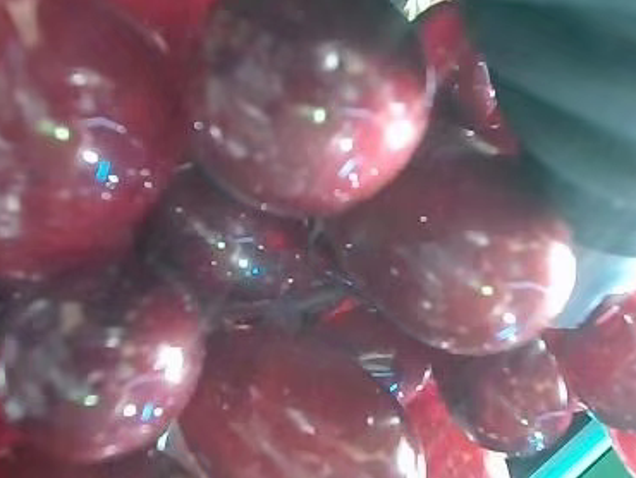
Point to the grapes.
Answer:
[272, 238]

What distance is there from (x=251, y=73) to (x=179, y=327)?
1.21 inches

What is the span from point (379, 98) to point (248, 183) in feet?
0.053

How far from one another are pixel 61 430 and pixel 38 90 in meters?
0.036

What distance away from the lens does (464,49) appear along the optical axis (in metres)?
0.079

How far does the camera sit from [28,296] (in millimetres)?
62

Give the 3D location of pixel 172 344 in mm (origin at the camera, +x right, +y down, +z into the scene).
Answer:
(-17, 12, 62)

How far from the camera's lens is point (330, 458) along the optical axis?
0.218ft

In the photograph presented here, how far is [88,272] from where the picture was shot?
6.2 cm

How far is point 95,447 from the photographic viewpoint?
0.062 metres

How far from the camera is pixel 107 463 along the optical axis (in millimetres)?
67

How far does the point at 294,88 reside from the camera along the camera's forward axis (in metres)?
0.051

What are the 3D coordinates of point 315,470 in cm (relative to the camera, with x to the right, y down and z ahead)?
(0.0, 2.8, 6.7)

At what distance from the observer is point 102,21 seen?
0.185ft
